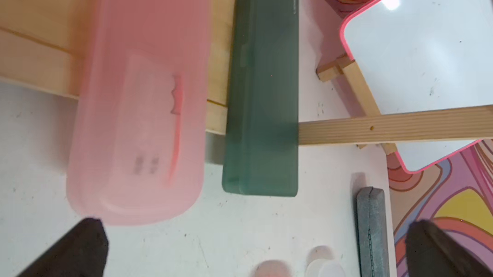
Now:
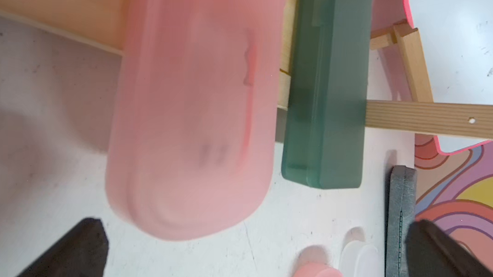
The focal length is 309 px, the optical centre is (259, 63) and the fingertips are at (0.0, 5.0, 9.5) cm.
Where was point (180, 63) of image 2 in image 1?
[117, 101]
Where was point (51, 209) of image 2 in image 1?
[30, 216]
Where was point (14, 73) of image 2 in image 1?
[4, 117]
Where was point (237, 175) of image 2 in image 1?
[169, 180]
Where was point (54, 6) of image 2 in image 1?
[30, 71]
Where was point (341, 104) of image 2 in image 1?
[270, 126]
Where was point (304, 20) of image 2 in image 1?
[236, 63]
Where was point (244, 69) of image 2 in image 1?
[171, 103]
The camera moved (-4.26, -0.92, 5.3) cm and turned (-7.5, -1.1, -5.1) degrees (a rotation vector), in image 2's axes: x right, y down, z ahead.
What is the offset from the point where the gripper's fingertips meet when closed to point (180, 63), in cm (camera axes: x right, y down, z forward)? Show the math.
Same point in image 1: (117, 101)
Lens distortion: small
Corrected for the turn = (117, 101) rotated by (7.5, 1.1, 5.1) degrees = (124, 48)
Parallax in x = 124 − 180 = -56 px
Pixels from centre = 124 − 259 = -135 px
Depth = (focal length × move right − pixels from centre × move ahead) / parallax = (309 × (-4.26) − (-135) × 5.3) / (-56) = (-1316.34 − (-715.5)) / (-56) = -600.84 / (-56) = 10.7 cm
Right of the camera = (x − centre x) × depth / focal length = (180 − 259) × 10.7 / 309 = -2.7 cm
Down from the camera = (y − centre y) × depth / focal length = (63 − 63) × 10.7 / 309 = 0.0 cm
Offset = (right, down, depth) − fingertips = (-2.7, 0.0, 10.7) − (0.0, 5.0, 9.5) = (-2.7, -5.0, 1.2) cm
Between the fingers? no
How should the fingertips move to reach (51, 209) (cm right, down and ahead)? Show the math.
Same point in image 1: (30, 216)
Lens distortion: small, but non-square pixels can throw off triangulation
Depth by eye ≈ 10.9 cm
Right of the camera ≈ -7.4 cm
Down from the camera ≈ 4.9 cm
Offset = (right, down, depth) − fingertips = (-7.4, 4.9, 10.9) − (0.0, 5.0, 9.5) = (-7.4, -0.1, 1.4) cm
Between the fingers? no
